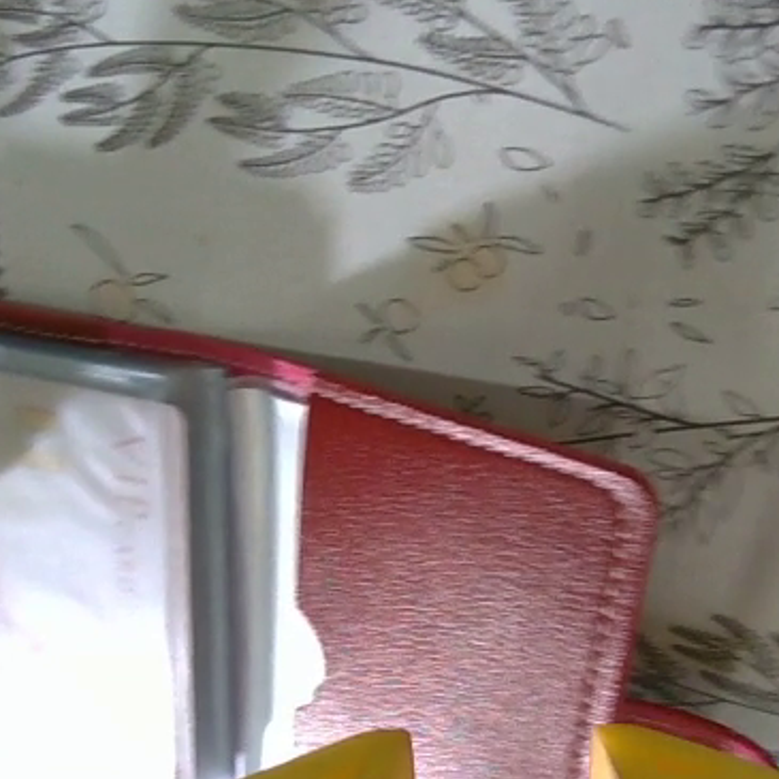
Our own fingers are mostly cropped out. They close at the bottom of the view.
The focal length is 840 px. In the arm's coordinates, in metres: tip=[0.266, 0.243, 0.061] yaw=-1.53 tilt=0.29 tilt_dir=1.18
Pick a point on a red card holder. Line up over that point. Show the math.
Red card holder: pixel (474, 555)
Spot straight below the gripper: (558, 623)
Gap right in the image: about -0.014 m
Gap up in the image: about 0.008 m
Image right, in the arm's axes = (cos(yaw), sin(yaw)) = (cos(-1.53), sin(-1.53)) = (0.041, -0.999)
Image up, in the arm's axes = (-sin(yaw), cos(yaw)) = (0.999, 0.041)
Move = gap right * image right + gap up * image up = -0.014 * (0.041, -0.999) + 0.008 * (0.999, 0.041) = (0.007, 0.014) m
New position = tip + move = (0.266, 0.243) + (0.007, 0.014) = (0.273, 0.257) m
Length of the move = sqrt(0.007^2 + 0.014^2) = 0.016 m
Lined up to begin with (within 0.02 m)? 0.016 < 0.02, so yes
